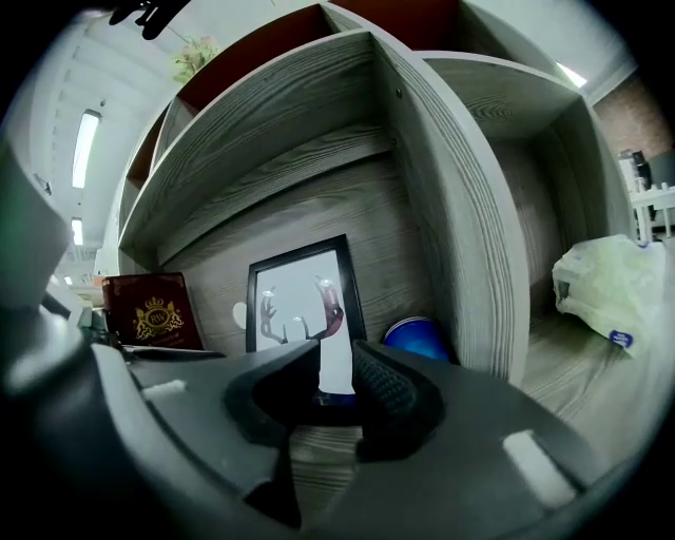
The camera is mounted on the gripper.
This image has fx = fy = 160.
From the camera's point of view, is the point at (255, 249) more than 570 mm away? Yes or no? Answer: No.
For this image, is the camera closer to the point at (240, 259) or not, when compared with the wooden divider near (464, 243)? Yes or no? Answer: No.
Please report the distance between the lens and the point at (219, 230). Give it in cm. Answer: I'd estimate 24.6 cm.
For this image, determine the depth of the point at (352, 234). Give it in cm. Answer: Estimated at 19.5 cm.
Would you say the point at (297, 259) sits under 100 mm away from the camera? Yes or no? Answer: No.
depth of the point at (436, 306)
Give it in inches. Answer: Roughly 6.7 in from the viewpoint.
